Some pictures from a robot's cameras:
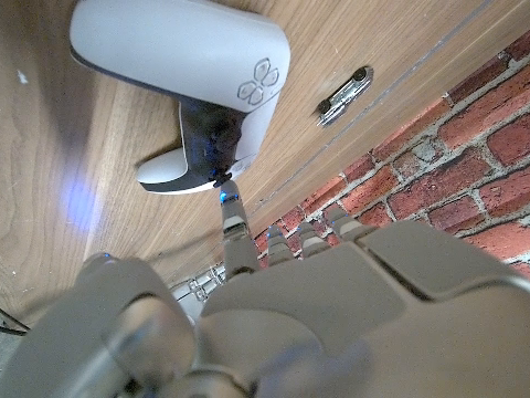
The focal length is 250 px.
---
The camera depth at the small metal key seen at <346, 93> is 29 centimeters.
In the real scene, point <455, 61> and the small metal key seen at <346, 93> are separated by 25 centimeters, point to point.
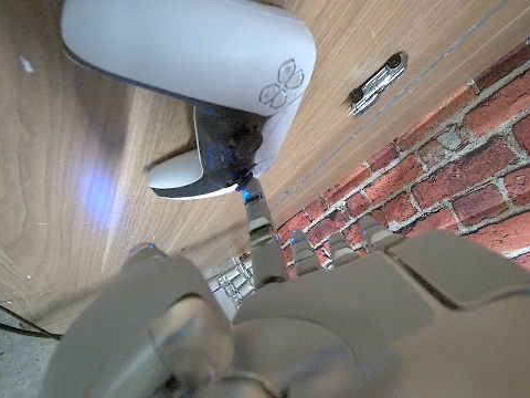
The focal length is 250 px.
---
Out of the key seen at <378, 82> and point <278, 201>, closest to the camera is the key seen at <378, 82>.
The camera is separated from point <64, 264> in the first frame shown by 32 centimeters.
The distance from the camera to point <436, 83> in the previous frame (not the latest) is 45 centimeters.
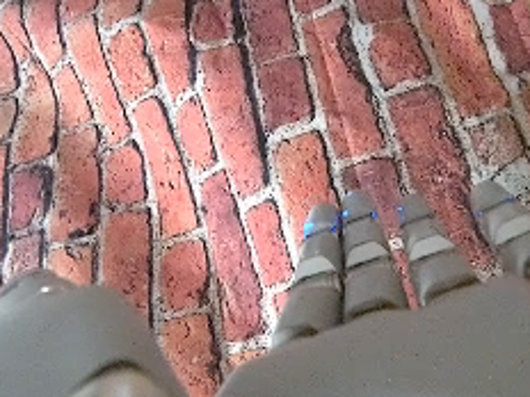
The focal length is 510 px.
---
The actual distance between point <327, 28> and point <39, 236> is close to 44 centimeters.
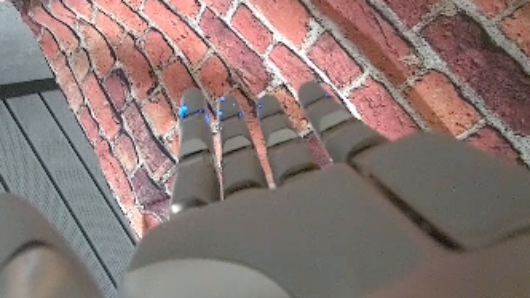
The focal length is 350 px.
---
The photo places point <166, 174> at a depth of 74 centimeters.
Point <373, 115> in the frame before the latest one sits 55 centimeters from the camera.
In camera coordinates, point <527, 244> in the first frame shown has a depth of 46 centimeters.
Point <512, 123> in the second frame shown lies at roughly 44 centimeters from the camera.
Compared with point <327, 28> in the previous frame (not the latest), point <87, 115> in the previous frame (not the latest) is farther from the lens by 16 centimeters.
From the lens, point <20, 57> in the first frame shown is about 11 centimeters away.
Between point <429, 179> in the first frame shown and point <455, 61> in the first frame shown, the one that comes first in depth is point <455, 61> in the first frame shown.
